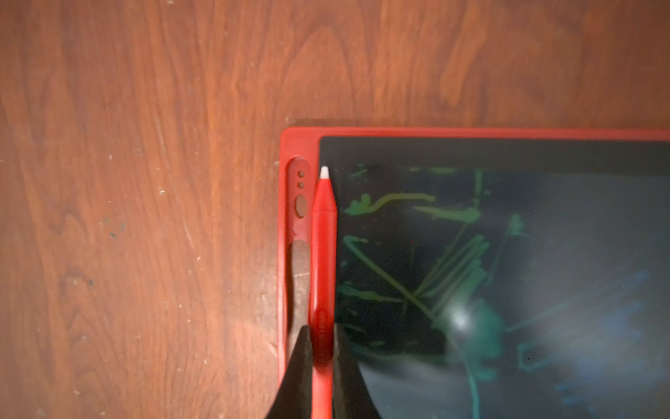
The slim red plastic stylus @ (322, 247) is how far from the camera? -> About 3.3 in from the camera.
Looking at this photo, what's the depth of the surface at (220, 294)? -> About 4.2 in.
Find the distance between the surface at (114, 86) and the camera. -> Looks like 3.9 in.
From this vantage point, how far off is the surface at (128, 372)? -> About 5.0 in.
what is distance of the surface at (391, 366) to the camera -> Maybe 3.7 in.
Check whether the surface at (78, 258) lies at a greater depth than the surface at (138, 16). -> Yep
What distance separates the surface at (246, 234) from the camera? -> 3.9 in from the camera.
